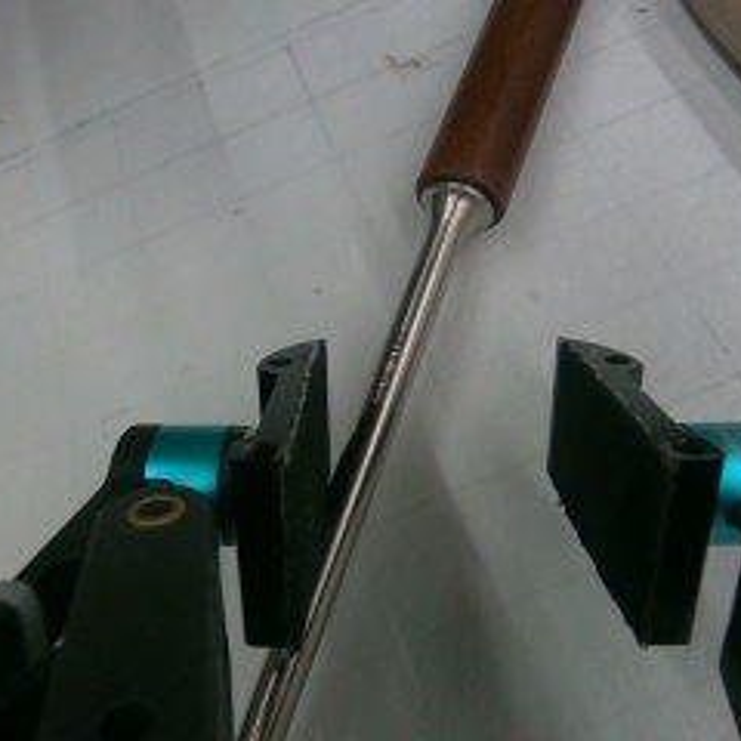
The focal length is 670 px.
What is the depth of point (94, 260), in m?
0.153
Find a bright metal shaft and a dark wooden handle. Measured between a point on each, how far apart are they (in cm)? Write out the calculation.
Bright metal shaft: at (458, 208), depth ≈ 11.9 cm
Dark wooden handle: at (495, 115), depth ≈ 12.2 cm
Difference in the image plane ≈ 1.9 cm
Depth difference = 12.2 - 11.9 = 0.3 cm
Distance = sqrt(difference in the image plane^2 + depth difference^2) = sqrt(1.9^2 + 0.3^2) = 1.9 cm
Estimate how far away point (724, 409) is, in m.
0.112
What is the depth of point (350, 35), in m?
0.164
